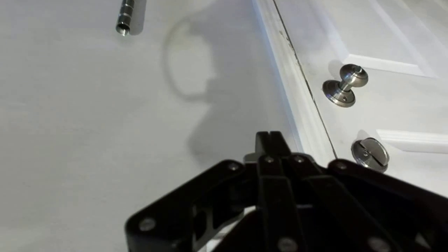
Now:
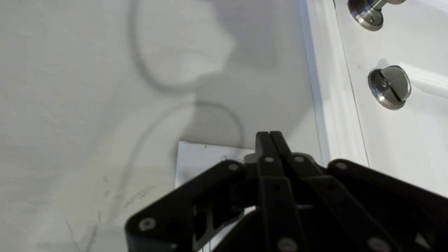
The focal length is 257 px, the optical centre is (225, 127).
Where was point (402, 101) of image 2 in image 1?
[384, 166]
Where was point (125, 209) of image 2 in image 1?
out of view
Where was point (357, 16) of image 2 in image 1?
[331, 98]
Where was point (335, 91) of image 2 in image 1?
hidden
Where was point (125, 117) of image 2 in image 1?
hidden
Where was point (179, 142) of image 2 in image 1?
hidden
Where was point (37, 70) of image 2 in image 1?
[97, 199]
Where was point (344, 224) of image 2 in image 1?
on the gripper
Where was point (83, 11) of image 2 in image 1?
[124, 146]
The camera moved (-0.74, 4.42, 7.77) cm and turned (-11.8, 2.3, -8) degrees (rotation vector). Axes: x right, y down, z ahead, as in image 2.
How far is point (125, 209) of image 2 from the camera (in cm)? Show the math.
Same point in image 1: out of view, so can't triangulate
Estimated depth ≈ 18.6 cm
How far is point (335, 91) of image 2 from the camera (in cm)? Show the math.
Same point in image 1: hidden, so can't triangulate
Estimated depth ≈ 29.8 cm
